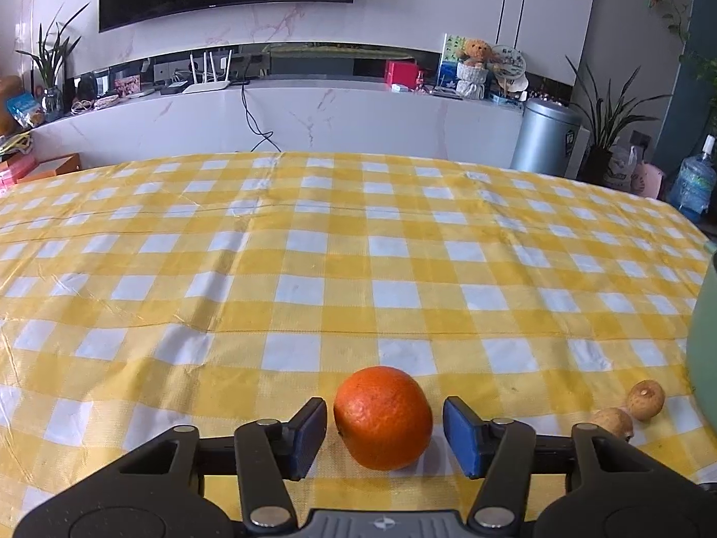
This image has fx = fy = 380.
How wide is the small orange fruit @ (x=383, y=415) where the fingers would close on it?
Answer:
3.6 centimeters
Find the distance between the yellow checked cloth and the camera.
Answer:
23.4 centimeters
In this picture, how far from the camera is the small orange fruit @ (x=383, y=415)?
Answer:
13.7 centimeters
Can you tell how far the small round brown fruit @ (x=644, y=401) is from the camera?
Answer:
18.2 centimeters
